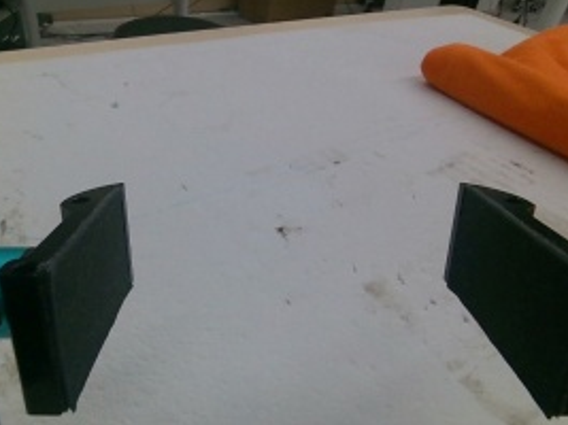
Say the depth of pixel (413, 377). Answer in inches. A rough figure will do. Around 7 in
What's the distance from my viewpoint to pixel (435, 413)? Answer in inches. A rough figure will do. Around 6 in
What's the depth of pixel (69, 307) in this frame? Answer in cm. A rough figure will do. Around 7 cm
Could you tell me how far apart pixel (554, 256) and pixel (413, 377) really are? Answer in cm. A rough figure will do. Around 11 cm
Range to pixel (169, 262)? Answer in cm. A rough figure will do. Around 20 cm
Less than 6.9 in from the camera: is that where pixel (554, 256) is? Yes
